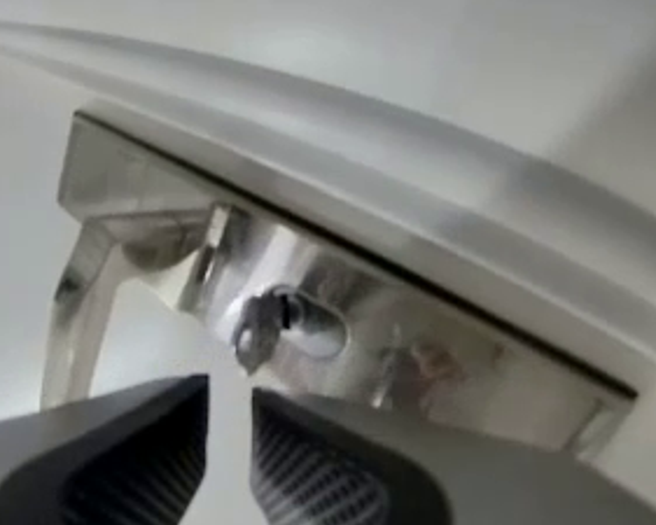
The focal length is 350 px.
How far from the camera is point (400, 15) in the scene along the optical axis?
0.292 ft

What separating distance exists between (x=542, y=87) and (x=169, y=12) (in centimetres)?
14.1

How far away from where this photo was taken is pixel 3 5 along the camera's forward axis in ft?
0.513

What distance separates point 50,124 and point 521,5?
30.1 cm

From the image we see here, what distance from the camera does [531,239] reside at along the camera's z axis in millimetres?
104

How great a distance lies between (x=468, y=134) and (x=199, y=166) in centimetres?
11.6

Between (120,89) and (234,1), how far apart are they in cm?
8.7

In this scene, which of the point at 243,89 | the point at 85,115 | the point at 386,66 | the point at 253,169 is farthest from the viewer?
the point at 85,115

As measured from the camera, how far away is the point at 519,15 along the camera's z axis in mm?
78

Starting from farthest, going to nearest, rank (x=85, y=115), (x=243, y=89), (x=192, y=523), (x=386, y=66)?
(x=192, y=523), (x=85, y=115), (x=243, y=89), (x=386, y=66)

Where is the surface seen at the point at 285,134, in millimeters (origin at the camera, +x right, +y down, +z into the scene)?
(-14, -46, 120)

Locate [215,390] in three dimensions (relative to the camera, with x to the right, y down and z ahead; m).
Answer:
(-0.059, 0.074, 0.187)

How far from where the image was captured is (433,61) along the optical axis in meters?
0.092

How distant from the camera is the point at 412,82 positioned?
97mm

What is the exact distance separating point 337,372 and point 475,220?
86mm

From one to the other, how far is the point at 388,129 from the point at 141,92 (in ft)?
0.388

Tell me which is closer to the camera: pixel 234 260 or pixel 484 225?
pixel 484 225

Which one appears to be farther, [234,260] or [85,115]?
[85,115]

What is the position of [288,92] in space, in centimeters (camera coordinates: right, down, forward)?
(-1.2, -5.9, 11.3)

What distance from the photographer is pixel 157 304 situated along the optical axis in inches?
7.58

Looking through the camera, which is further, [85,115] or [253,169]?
[85,115]

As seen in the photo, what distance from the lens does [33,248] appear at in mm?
241

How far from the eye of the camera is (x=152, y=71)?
0.130 meters
